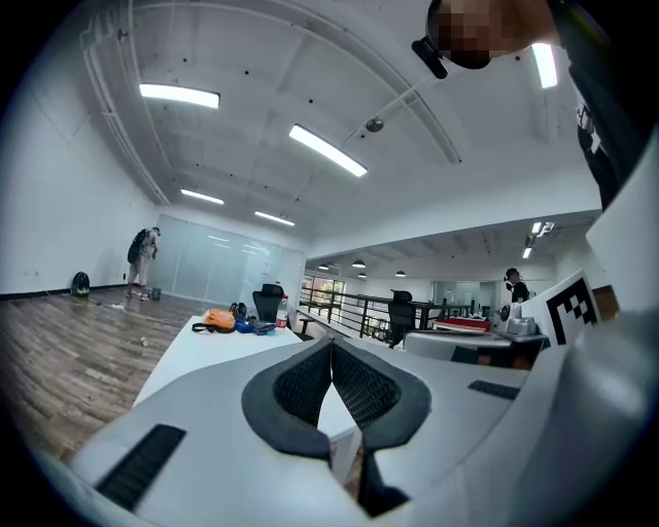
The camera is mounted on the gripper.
[request] Okay, the spot at pixel [414, 160] versus the spot at pixel [277, 198]: which one's closer to the camera? Answer in a sentence.
[reply] In the comparison between the spot at pixel [414, 160] and the spot at pixel [277, 198], the closer to the camera is the spot at pixel [414, 160].
[request] Guess how far the spot at pixel [340, 270] is from the lens. Give it in m. Answer in a sentence.
[reply] From the look of it, the spot at pixel [340, 270] is 6.06 m from the camera.
[request] Camera-to-spot at pixel [316, 190] range? Give it in m. Answer in a sentence.
[reply] The spot at pixel [316, 190] sits 4.24 m from the camera.
[request] Give me the range from the camera to the spot at pixel [286, 316]. Give it in m. Answer in a sentence.
[reply] The z-distance from the camera to the spot at pixel [286, 316] is 0.89 m.
[request] How far away does the spot at pixel [384, 332] sit from the point where this was shot? Give it in m. Answer in a sentence.
[reply] Relative to the camera, the spot at pixel [384, 332] sits at a depth of 3.71 m.
[request] How far from the spot at pixel [316, 190] is the spot at pixel [286, 316]? Give it in m. Answer in a sentence.
[reply] The direct distance between the spot at pixel [286, 316] and the spot at pixel [316, 190] works out to 4.12 m.
[request] What's the z-distance of the spot at pixel [245, 130] from the camera? Give it in m. Answer in a sentence.
[reply] The camera is separated from the spot at pixel [245, 130] by 2.31 m.
